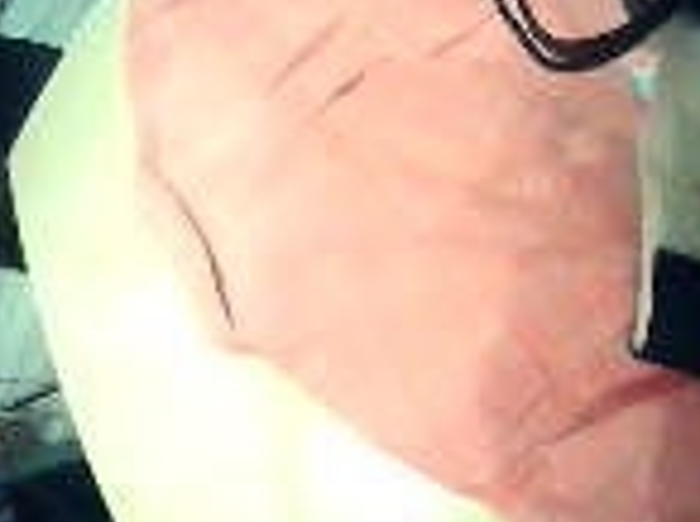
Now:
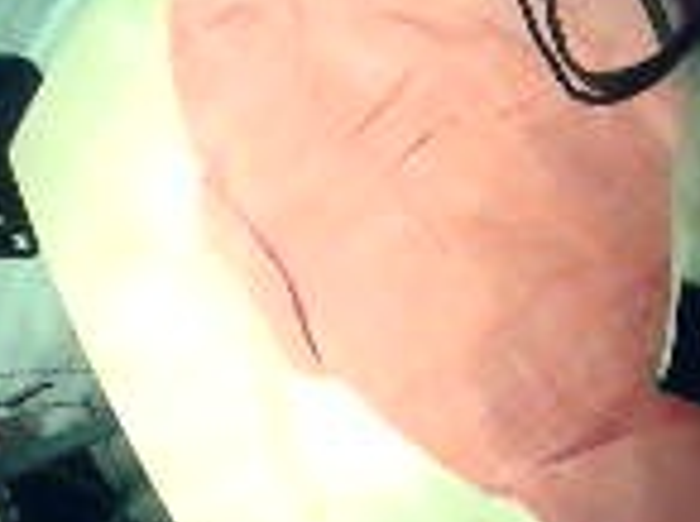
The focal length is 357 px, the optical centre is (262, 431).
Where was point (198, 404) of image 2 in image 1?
[161, 460]
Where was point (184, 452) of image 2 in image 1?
[147, 506]
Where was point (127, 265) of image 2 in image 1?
[99, 298]
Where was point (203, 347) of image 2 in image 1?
[168, 400]
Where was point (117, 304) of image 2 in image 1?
[89, 338]
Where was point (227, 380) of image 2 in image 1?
[190, 441]
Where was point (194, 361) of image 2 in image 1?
[158, 414]
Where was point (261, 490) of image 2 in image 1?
out of view
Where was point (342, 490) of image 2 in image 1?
out of view
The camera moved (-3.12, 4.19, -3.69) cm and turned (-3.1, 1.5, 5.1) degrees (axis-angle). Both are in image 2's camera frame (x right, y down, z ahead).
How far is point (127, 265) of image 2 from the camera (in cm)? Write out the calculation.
Same point in image 1: (99, 298)
Lens distortion: too large to triangulate
Estimated depth ~ 32.0 cm
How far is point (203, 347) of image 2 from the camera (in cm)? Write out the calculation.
Same point in image 1: (168, 400)
Lens distortion: small
With the camera's turn undone = (168, 400) rotated by (3.1, -1.5, -5.1) degrees = (154, 389)
Parallax in x = 154 - 203 = -49 px
Pixels from centre = 154 - 262 = -108 px
Depth = (focal length * move right - pixels from centre * move ahead) / parallax = (357 * (-3.12) - (-108) * (-3.69)) / (-49) = (-1113.84 - 398.52) / (-49) = -1512.36 / (-49) = 30.9 cm
